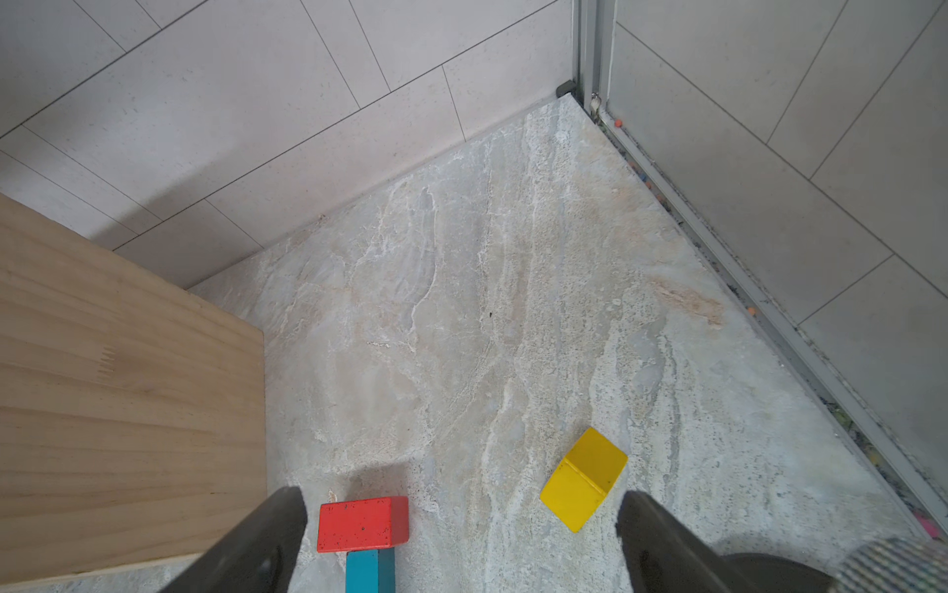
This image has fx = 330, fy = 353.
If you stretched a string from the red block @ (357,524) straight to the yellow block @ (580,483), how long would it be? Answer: 156 mm.
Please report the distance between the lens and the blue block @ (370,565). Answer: 225 mm.
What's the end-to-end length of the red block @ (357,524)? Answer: 64 mm.
